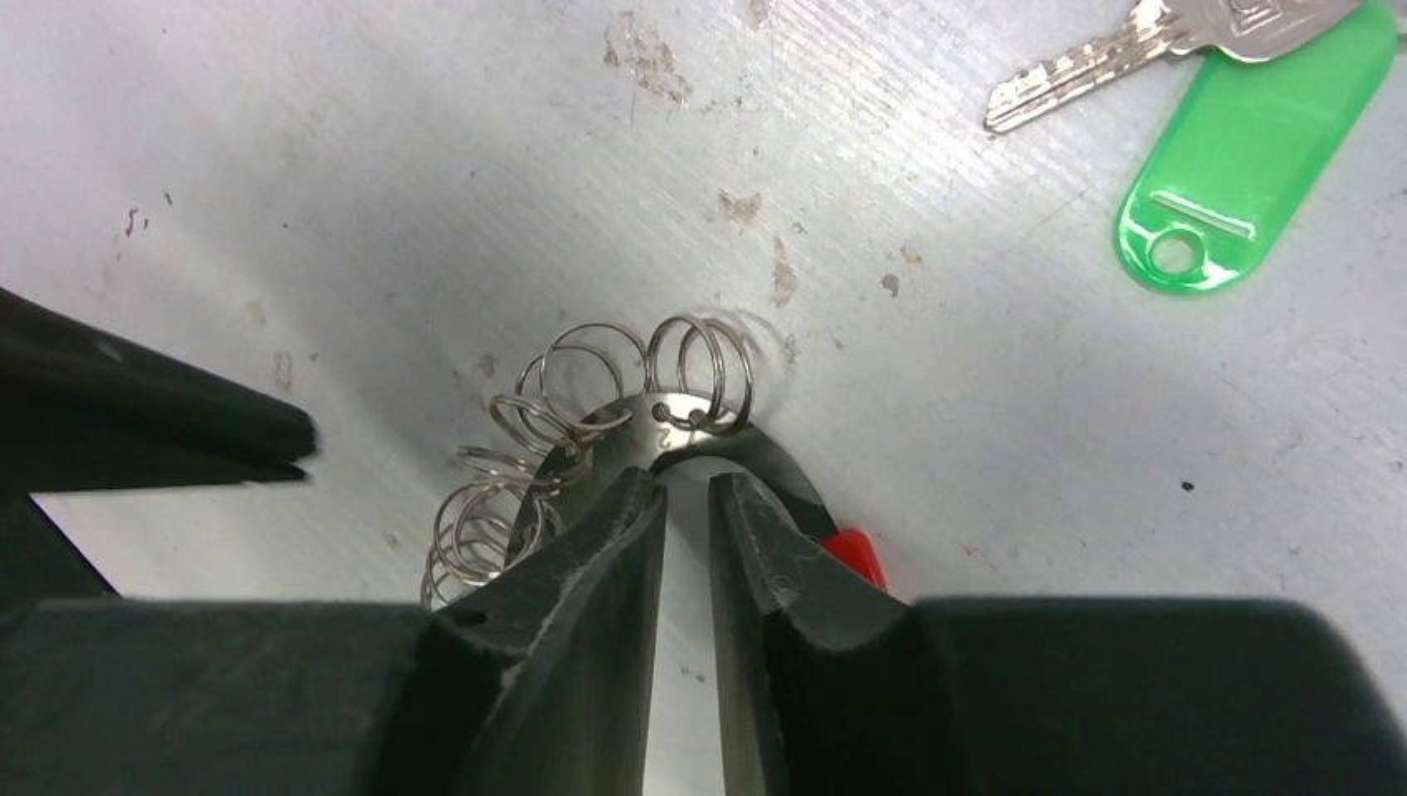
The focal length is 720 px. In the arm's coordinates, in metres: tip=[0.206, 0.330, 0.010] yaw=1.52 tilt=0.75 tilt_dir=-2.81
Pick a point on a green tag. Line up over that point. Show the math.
Green tag: at (1268, 115)
Going straight down, the gripper lands at: (690, 479)
Error right in the picture ≈ 0.095 m
Error up in the picture ≈ 0.068 m
Picture right, in the arm's axes = (cos(yaw), sin(yaw)) = (cos(1.52), sin(1.52)) = (0.051, 0.999)
Picture up, in the arm's axes = (-sin(yaw), cos(yaw)) = (-0.999, 0.051)
Move = error right × picture right + error up × picture up = 0.095 × (0.051, 0.999) + 0.068 × (-0.999, 0.051) = (-0.063, 0.098) m
Target = tip + move = (0.206, 0.330) + (-0.063, 0.098) = (0.143, 0.428) m
Distance to move = √((-0.063)² + 0.098²) = 0.117 m
Lined up to begin with (within 0.02 m)? 0.117 ≥ 0.02, so no
